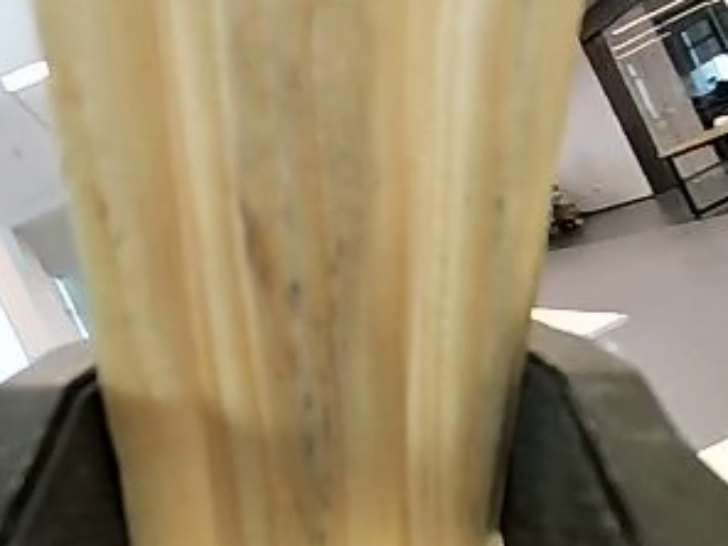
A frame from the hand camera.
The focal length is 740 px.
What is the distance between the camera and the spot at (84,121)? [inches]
Roughly 2.4 in.
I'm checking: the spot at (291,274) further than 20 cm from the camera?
no
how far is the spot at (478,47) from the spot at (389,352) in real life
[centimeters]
approx 2.8 cm
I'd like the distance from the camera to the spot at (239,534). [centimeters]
Around 7.5 cm.
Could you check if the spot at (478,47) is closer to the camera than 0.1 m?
yes
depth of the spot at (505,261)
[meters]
That's 0.068 m.
